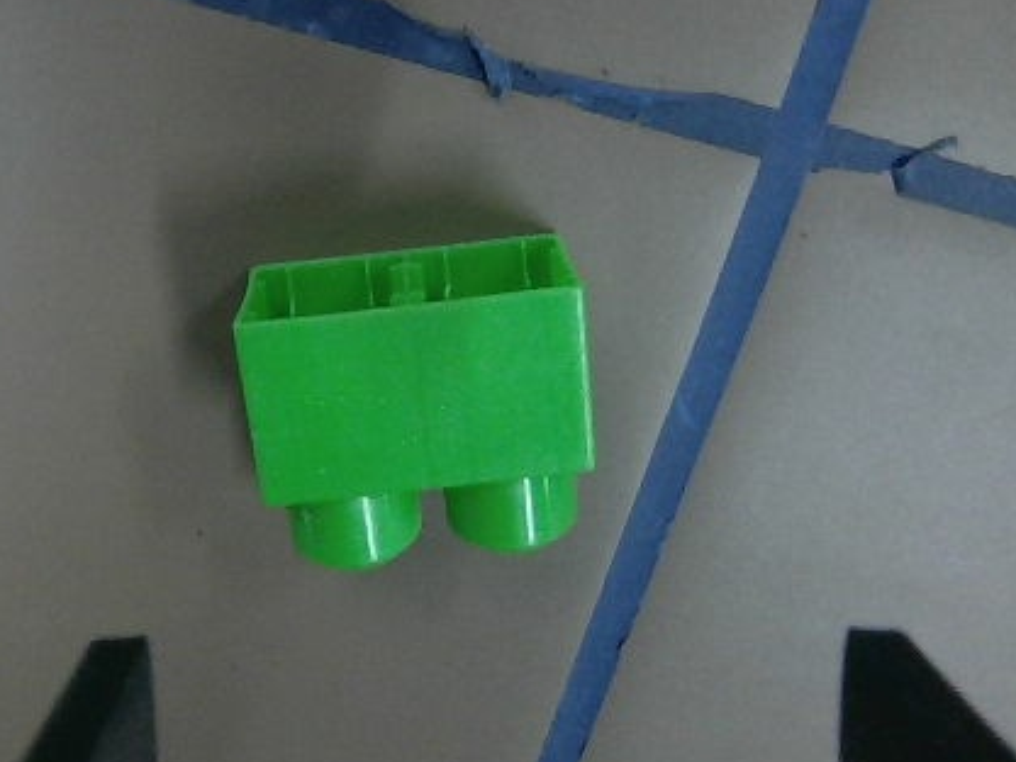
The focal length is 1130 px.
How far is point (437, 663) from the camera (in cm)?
25.8
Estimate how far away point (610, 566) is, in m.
0.25
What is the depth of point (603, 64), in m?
0.22
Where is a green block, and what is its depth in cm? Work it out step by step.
Location: (405, 373)
Edge pixels: (251, 424), (588, 386)
Size in pixels = √((588 − 251)² + (424 − 386)²) = 339 px
True size ≈ 6.0 cm
Depth = focal length × true size / size in pixels = 1130 × 6.0 / 339 = 20.0 cm
